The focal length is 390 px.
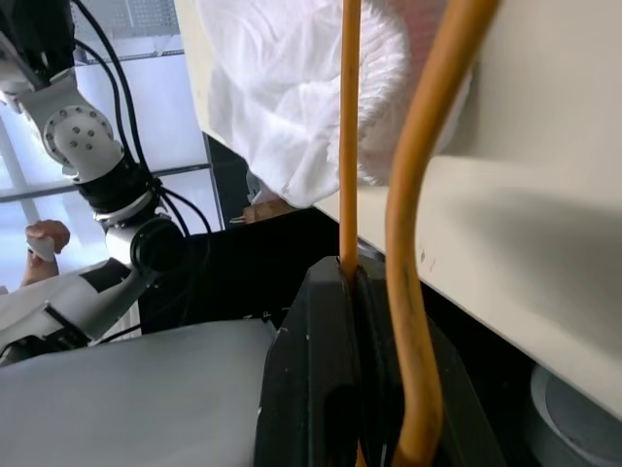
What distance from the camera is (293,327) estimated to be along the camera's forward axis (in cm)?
7.0

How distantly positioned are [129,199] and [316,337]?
1.169 feet

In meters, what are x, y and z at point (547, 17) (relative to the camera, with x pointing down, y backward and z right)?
(-0.063, -0.111, 0.070)

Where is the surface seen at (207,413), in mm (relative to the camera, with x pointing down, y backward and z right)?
(121, -255, -67)

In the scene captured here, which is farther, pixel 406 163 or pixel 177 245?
pixel 177 245

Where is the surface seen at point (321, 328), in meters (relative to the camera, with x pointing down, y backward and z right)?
(0.016, -0.066, 0.002)

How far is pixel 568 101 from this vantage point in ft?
0.374

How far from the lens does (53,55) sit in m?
0.269

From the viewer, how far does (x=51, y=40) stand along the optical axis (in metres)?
0.258

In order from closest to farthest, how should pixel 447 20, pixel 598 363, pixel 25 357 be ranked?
pixel 447 20 → pixel 598 363 → pixel 25 357

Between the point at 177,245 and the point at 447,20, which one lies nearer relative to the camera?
the point at 447,20

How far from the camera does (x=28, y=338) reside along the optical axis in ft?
1.137

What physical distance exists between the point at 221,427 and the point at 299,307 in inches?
8.33

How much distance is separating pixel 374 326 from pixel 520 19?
0.112m

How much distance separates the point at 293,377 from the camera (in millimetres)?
61

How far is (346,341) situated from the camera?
63mm

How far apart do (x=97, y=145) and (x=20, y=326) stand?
0.612ft

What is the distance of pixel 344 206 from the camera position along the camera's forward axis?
87 millimetres

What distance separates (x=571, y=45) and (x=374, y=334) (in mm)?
105

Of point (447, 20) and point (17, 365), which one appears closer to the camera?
point (447, 20)

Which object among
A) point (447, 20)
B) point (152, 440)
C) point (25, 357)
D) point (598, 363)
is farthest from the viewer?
point (25, 357)

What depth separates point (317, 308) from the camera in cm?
7.0

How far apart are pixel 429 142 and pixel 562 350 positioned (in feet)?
0.438
